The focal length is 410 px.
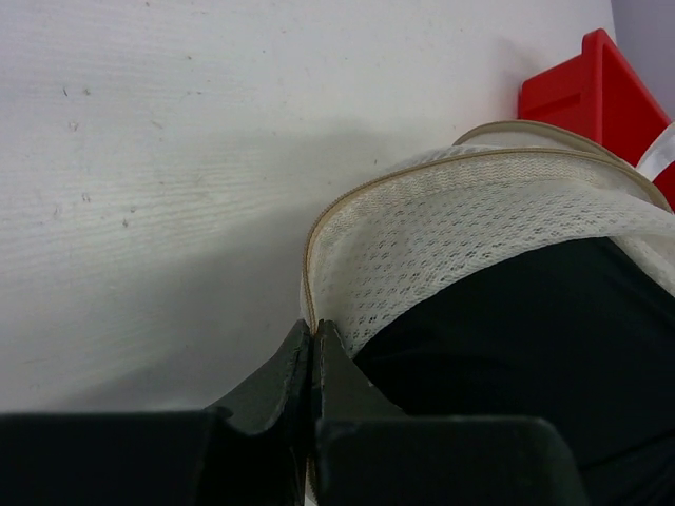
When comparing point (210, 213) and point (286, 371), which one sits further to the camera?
point (210, 213)

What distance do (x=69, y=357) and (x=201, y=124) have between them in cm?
12.1

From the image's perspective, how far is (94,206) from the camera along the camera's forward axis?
17.3 centimetres

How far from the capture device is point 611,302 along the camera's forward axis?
15.3 cm

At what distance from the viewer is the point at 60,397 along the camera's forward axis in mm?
161

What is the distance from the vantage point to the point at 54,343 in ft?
0.526

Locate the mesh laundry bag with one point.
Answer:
[442,242]

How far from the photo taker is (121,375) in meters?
0.174

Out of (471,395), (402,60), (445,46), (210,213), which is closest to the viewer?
(471,395)

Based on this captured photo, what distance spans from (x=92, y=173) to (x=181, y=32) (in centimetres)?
8.5

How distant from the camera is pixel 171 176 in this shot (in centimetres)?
19.3

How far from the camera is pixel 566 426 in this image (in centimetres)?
15.2

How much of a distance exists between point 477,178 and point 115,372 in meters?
0.167

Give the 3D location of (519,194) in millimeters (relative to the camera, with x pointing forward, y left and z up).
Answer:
(143, -61, 22)

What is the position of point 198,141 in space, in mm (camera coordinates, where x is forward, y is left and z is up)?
(203, 72, 57)

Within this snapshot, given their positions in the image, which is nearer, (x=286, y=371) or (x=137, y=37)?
(x=286, y=371)

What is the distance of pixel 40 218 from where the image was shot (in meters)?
0.161

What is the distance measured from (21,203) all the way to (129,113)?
59mm
